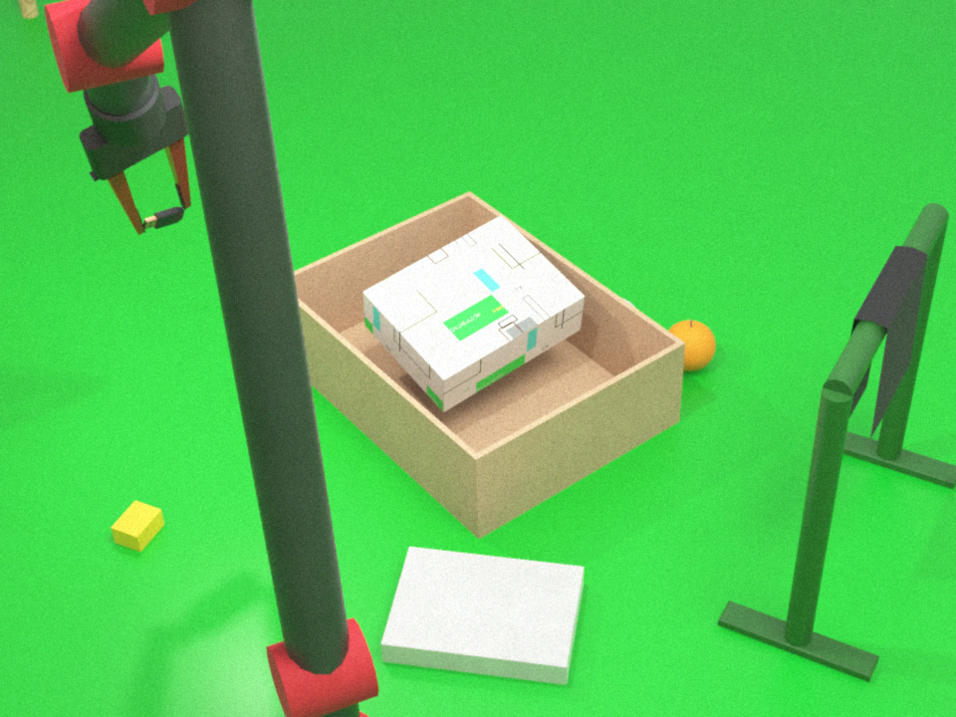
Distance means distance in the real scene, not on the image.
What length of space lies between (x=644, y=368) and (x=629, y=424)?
0.248 feet

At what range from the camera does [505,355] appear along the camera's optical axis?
178.6 cm

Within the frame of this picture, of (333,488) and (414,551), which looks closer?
(414,551)

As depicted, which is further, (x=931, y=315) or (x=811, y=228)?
(x=811, y=228)

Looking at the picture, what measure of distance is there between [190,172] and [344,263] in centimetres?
46.5

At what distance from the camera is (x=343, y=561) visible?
168.9 cm

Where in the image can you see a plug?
(164, 218)

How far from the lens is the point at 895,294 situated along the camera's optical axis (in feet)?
4.74

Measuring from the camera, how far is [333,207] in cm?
220.6

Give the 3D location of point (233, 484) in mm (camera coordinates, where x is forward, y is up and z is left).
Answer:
(1784, -144, 279)

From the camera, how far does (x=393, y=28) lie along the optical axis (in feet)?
8.55

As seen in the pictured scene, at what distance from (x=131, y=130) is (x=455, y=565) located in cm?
57.0

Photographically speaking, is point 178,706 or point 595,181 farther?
point 595,181

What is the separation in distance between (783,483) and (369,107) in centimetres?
98.3

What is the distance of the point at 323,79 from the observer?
8.148 feet

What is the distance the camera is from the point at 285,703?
4.500 feet

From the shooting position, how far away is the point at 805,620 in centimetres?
154.1

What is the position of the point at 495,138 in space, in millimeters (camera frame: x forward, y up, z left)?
(2334, 328, -26)
